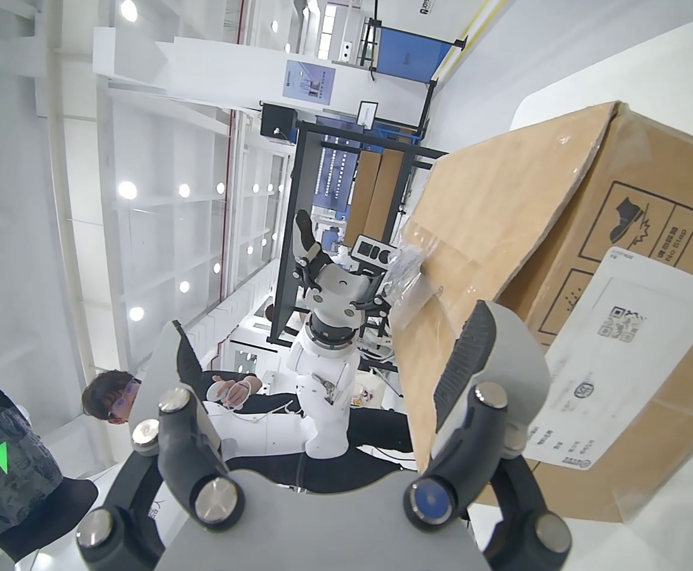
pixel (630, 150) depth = 11.1cm
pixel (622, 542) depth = 19.6cm
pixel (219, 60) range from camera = 370.8cm
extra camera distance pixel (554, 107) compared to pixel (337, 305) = 9.7cm
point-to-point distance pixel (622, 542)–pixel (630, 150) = 28.3cm
